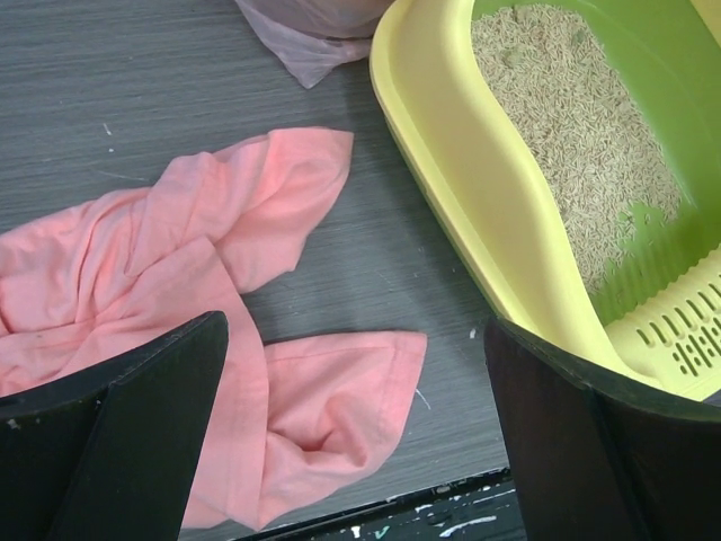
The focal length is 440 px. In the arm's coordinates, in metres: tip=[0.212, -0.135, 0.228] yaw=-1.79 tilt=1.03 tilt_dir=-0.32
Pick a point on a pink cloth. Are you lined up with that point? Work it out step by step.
Pink cloth: at (116, 269)
Where the gripper would land, going straight down: (311, 330)
Gap right in the picture ~ -0.134 m
Gap up in the picture ~ 0.038 m
Picture right, in the arm's axes = (cos(yaw), sin(yaw)) = (cos(-1.79), sin(-1.79)) = (-0.217, -0.976)
Picture up, in the arm's axes = (-sin(yaw), cos(yaw)) = (0.976, -0.217)
Move = gap right * picture right + gap up * picture up = -0.134 * (-0.217, -0.976) + 0.038 * (0.976, -0.217) = (0.066, 0.123) m
Goal = tip + move = (0.212, -0.135) + (0.066, 0.123) = (0.278, -0.012) m
Distance to move = sqrt(0.066**2 + 0.123**2) = 0.140 m
Lined up (within 0.02 m)? 0.140 >= 0.02, so no
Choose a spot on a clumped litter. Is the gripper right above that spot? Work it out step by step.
Clumped litter: at (542, 61)
Where the gripper would land, going straight down: (311, 330)
Gap right in the picture ~ 0.206 m
Gap up in the picture ~ 0.250 m
Picture right, in the arm's axes = (cos(yaw), sin(yaw)) = (cos(-1.79), sin(-1.79)) = (-0.217, -0.976)
Picture up, in the arm's axes = (-sin(yaw), cos(yaw)) = (0.976, -0.217)
Move = gap right * picture right + gap up * picture up = 0.206 * (-0.217, -0.976) + 0.250 * (0.976, -0.217) = (0.199, -0.255) m
Goal = tip + move = (0.212, -0.135) + (0.199, -0.255) = (0.411, -0.390) m
Distance to move = sqrt(0.199**2 + (-0.255)**2) = 0.323 m
Lined up (within 0.02 m)? 0.323 >= 0.02, so no
